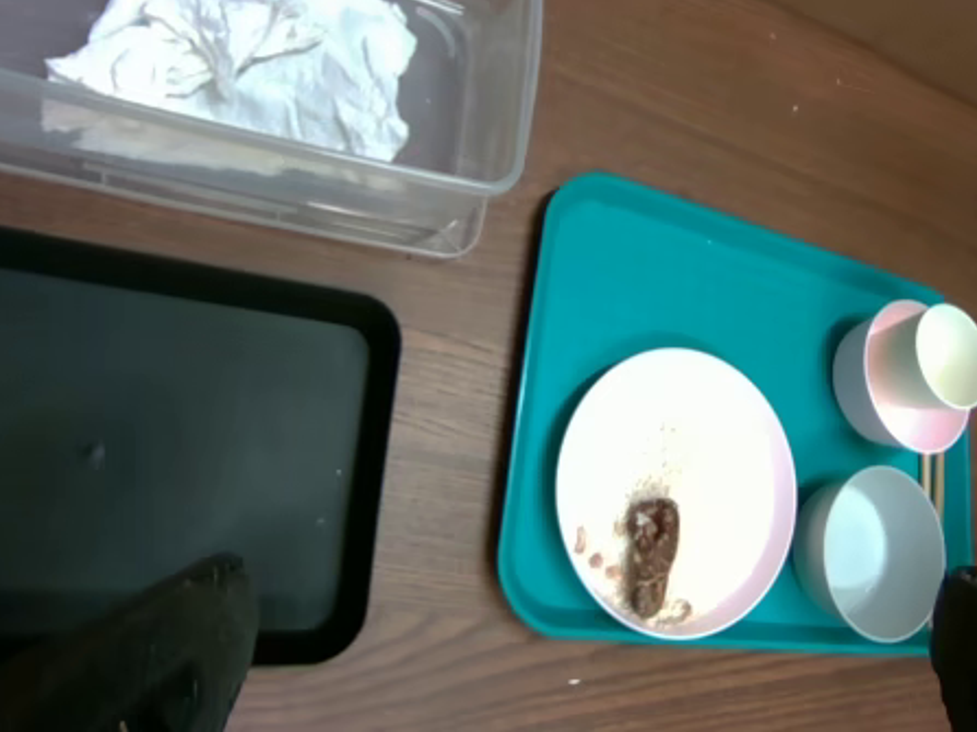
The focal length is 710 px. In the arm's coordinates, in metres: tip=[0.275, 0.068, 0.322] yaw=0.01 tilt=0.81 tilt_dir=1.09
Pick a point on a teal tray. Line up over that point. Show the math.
Teal tray: at (665, 274)
Spot straight below the gripper: (319, 527)
Error right in the picture ≈ 0.220 m
Error up in the picture ≈ 0.180 m
Picture right, in the arm's axes = (cos(yaw), sin(yaw)) = (cos(0.01), sin(0.01)) = (1.000, 0.010)
Picture up, in the arm's axes = (-sin(yaw), cos(yaw)) = (-0.010, 1.000)
Move = error right × picture right + error up × picture up = 0.220 × (1.000, 0.010) + 0.180 × (-0.010, 1.000) = (0.218, 0.182) m
Target = tip + move = (0.275, 0.068) + (0.218, 0.182) = (0.493, 0.250) m
Length of the move = √(0.218² + 0.182²) = 0.284 m
Lined up already (within 0.02 m)? 0.284 ≥ 0.02, so no
